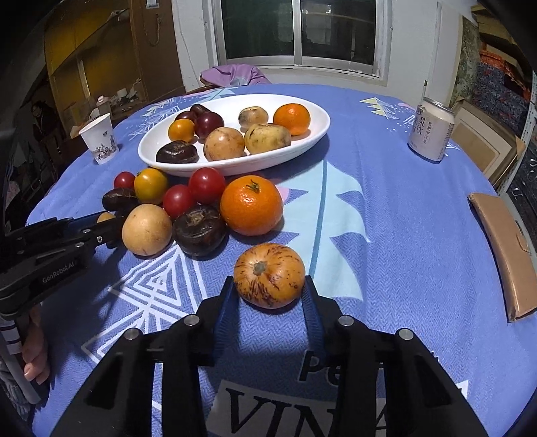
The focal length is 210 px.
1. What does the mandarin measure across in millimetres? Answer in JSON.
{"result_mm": 43}
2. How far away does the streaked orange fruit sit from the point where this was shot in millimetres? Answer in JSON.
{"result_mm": 102}
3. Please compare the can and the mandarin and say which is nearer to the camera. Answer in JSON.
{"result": "mandarin"}
